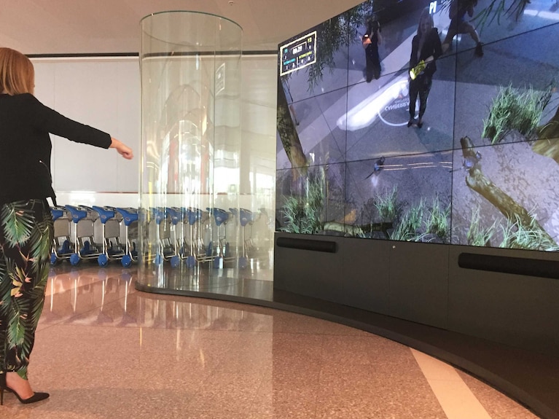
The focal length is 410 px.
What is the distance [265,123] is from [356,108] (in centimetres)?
498

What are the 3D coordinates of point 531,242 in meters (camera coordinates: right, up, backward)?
(1.58, -0.21, -2.61)

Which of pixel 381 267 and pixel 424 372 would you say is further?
pixel 381 267

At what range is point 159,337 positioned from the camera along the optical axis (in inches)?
119

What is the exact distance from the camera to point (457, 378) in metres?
2.35

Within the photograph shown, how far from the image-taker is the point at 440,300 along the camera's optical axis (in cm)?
307

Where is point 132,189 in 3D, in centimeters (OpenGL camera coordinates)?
(-339, 45, -941)

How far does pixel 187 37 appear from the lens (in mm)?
4805

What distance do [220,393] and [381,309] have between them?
72.4 inches

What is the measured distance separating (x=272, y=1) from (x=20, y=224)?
573cm

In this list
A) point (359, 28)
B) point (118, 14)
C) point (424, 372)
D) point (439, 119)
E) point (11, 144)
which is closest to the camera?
point (11, 144)

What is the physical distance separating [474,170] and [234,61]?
10.8 ft

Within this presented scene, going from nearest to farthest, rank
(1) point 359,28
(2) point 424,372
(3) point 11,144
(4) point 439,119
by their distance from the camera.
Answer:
(3) point 11,144 < (2) point 424,372 < (4) point 439,119 < (1) point 359,28

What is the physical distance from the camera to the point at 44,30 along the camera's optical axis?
7796 mm

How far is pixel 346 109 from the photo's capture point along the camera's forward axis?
3985 millimetres

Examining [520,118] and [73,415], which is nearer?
[73,415]

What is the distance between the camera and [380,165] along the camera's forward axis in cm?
363

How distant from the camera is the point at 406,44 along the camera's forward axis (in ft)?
11.3

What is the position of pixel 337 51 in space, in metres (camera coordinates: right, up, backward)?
(0.58, 1.56, -4.08)

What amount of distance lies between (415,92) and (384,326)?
1.88m

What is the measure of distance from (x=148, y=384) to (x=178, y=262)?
102 inches

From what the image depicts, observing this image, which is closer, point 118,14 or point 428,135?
point 428,135

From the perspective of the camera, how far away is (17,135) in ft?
5.96
